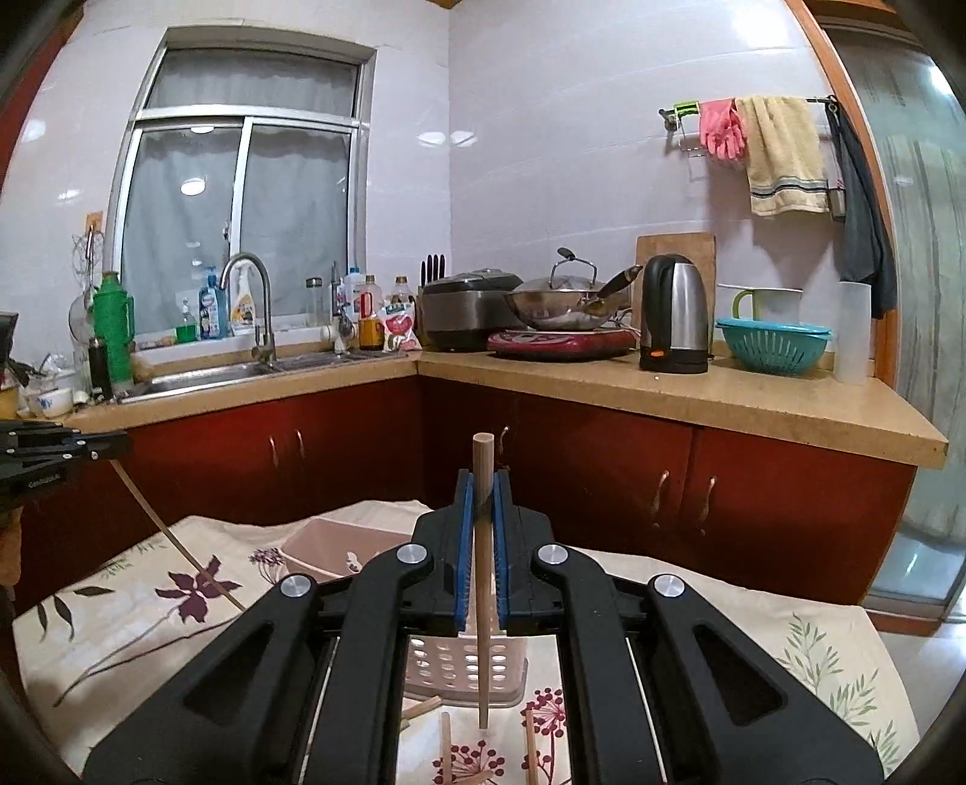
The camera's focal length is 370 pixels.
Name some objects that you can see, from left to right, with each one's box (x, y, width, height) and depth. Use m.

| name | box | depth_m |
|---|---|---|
| metal faucet | [218, 251, 59, 115] | 1.071 |
| pink plastic basket | [280, 516, 247, 192] | 0.279 |
| red induction cooker | [487, 328, 149, 34] | 0.846 |
| metal wok | [505, 248, 137, 84] | 0.879 |
| wooden cutting board | [632, 232, 84, 96] | 0.867 |
| electric kettle | [639, 254, 70, 120] | 0.631 |
| pink rubber glove | [700, 98, 46, 62] | 0.644 |
| teal plastic colander | [716, 318, 115, 58] | 0.597 |

